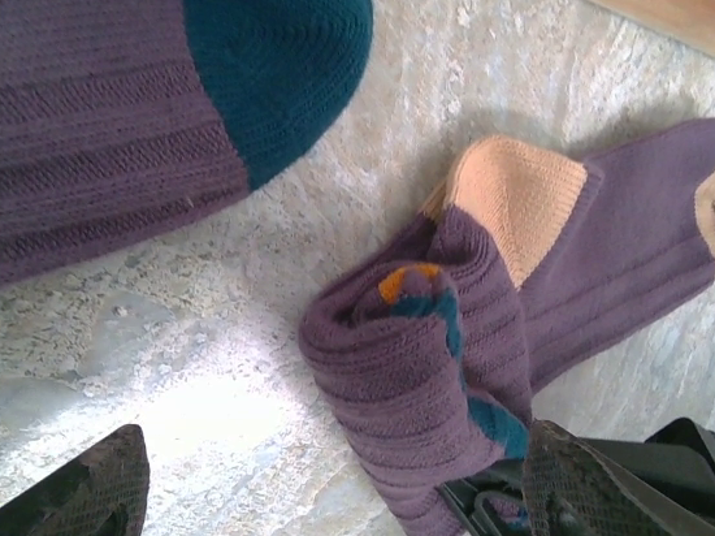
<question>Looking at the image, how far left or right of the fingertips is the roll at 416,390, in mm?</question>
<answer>Around 19 mm right.</answer>
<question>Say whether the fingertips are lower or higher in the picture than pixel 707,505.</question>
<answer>The fingertips are higher in the picture.</answer>
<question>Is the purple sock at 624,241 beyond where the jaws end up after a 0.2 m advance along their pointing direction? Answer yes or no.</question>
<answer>no</answer>
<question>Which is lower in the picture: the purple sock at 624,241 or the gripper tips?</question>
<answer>In the picture, the gripper tips appear lower than the purple sock at 624,241.</answer>
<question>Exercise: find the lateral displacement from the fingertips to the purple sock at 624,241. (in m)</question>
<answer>Around 0.113 m right.</answer>
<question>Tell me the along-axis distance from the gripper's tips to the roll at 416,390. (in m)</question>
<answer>0.026 m along the approach axis.</answer>
